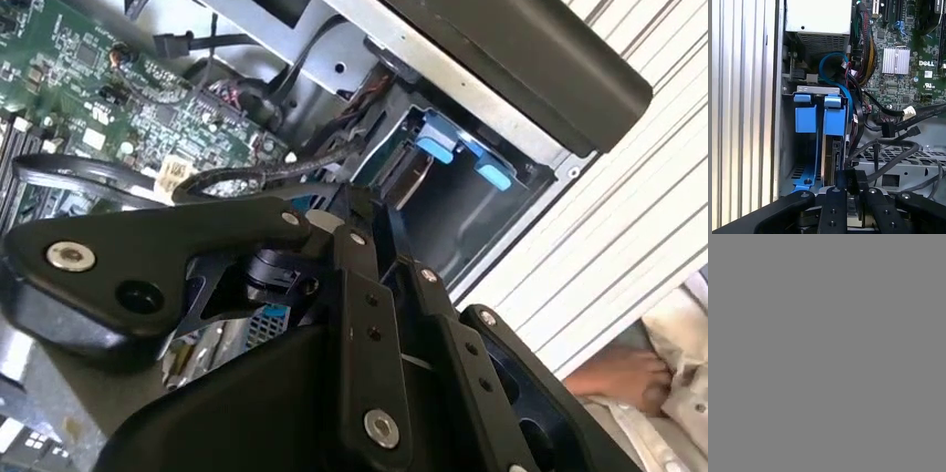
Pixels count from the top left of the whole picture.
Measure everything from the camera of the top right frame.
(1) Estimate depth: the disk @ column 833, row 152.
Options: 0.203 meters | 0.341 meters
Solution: 0.203 meters
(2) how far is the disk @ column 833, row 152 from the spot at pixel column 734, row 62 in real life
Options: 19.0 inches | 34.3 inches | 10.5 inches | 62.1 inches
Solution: 10.5 inches
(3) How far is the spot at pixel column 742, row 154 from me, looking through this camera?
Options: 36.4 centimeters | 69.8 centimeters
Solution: 36.4 centimeters
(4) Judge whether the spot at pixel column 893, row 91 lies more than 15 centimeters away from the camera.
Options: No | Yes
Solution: Yes
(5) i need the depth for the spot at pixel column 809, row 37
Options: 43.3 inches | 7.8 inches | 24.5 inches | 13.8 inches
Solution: 7.8 inches
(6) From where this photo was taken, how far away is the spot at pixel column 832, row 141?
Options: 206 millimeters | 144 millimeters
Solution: 206 millimeters
